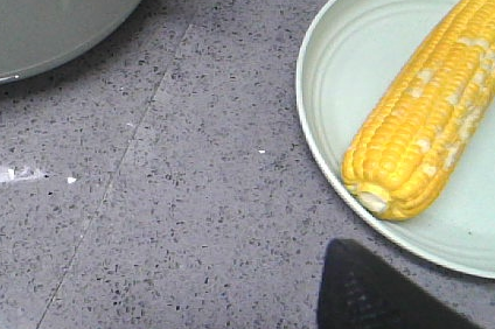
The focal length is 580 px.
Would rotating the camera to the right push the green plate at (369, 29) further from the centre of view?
no

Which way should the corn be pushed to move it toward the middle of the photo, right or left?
left

